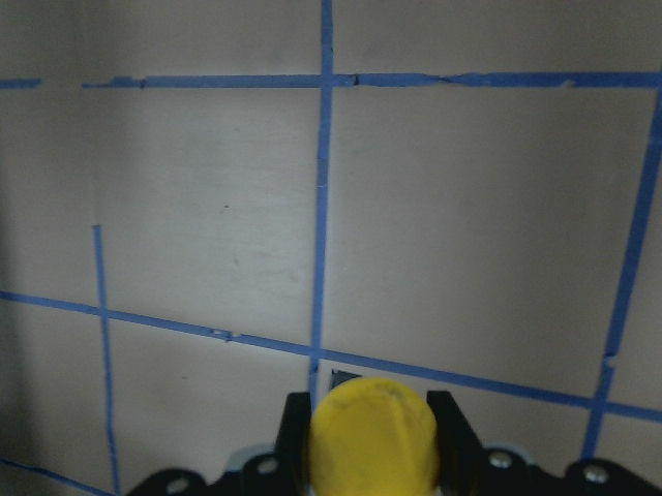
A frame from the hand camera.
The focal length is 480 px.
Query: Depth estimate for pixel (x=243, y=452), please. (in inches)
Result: roughly 19.9 inches
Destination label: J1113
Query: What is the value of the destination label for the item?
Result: The destination label is J1113.
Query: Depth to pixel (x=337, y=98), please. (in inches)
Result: roughly 15.3 inches
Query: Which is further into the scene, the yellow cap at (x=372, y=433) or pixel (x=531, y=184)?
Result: pixel (x=531, y=184)
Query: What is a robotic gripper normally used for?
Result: A robotic gripper is normally used for grasping and holding objects.
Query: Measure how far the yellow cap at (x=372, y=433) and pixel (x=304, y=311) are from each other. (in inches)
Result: roughly 12.4 inches
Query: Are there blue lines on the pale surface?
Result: Yes, there are.
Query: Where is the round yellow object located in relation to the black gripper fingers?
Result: Between the gripper fingers
